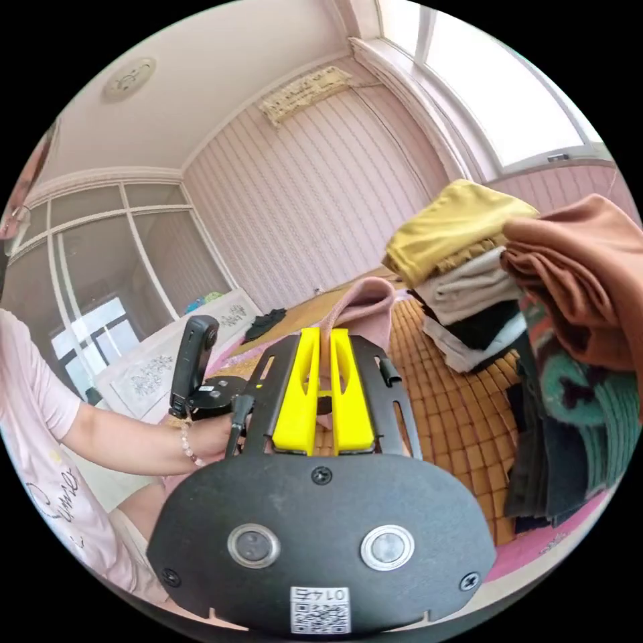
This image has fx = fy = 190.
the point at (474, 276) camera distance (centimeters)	21.9
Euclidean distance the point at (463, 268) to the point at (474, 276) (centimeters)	2.4
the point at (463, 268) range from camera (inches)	8.6
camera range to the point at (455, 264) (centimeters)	22.4
